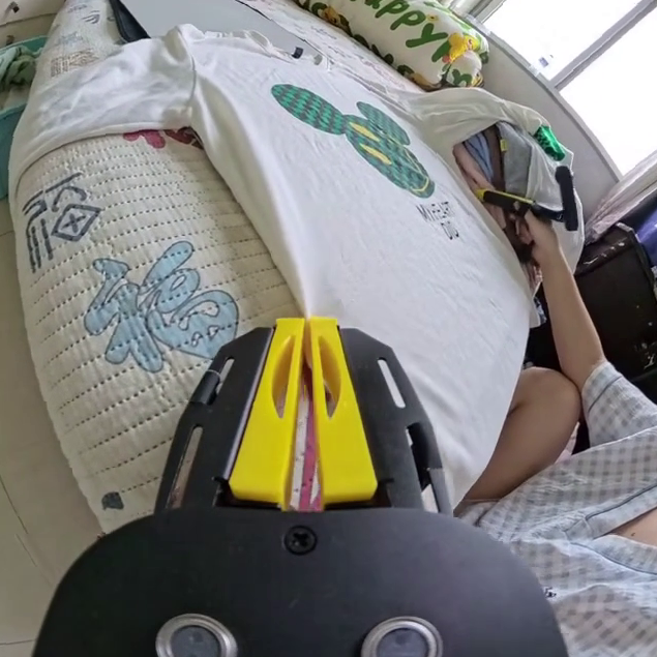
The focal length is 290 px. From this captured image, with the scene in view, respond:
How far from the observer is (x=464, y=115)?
0.511 meters

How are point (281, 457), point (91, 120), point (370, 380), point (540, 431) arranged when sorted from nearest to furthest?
point (281, 457), point (370, 380), point (91, 120), point (540, 431)

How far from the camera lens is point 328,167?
27.2 centimetres

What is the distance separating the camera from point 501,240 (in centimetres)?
49.4

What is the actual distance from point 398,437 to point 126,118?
0.300m

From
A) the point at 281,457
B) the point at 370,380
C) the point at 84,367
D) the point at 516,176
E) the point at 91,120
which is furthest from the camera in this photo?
the point at 516,176

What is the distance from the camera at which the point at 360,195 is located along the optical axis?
279mm

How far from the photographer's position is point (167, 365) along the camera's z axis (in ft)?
0.449

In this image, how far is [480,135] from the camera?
529 mm

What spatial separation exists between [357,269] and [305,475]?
0.507 feet

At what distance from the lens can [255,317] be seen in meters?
0.173

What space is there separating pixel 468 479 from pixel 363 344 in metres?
0.191

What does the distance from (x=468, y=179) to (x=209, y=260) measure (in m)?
0.601

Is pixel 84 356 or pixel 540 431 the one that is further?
pixel 540 431

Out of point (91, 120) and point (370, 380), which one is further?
point (91, 120)

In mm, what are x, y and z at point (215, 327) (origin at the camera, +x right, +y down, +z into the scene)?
(-64, 0, 157)

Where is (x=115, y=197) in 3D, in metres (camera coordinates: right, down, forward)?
(-0.146, -0.089, 0.154)

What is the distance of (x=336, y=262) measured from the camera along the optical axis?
218 millimetres

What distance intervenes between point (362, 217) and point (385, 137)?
0.250 m

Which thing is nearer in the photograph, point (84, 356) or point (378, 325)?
point (84, 356)

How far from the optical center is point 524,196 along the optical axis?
51.5cm

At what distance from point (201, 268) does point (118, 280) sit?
0.168ft

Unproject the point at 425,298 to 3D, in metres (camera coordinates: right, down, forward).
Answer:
(0.091, -0.027, 0.262)
